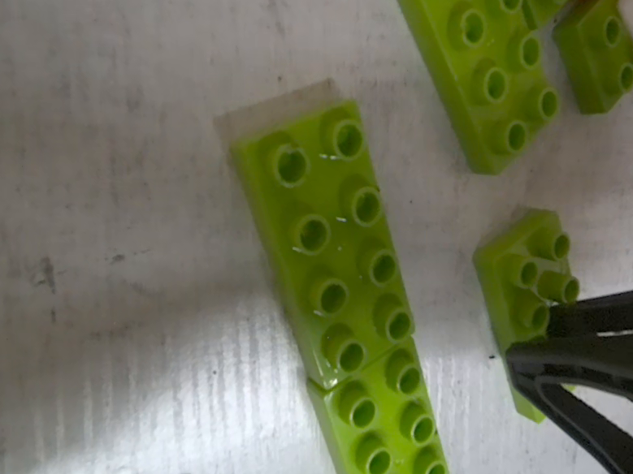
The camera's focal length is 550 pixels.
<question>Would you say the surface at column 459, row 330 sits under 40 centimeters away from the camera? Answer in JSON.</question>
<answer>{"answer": true}</answer>
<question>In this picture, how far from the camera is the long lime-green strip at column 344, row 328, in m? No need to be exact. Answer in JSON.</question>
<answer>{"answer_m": 0.14}</answer>
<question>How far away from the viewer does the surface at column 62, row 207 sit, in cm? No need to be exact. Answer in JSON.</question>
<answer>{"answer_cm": 11}</answer>
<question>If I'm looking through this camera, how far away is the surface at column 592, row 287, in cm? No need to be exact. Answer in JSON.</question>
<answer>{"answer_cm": 20}</answer>
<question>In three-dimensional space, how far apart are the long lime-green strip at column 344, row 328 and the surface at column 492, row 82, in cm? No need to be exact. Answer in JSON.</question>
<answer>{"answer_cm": 8}</answer>
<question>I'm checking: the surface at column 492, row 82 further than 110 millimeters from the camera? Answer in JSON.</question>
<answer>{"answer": true}</answer>
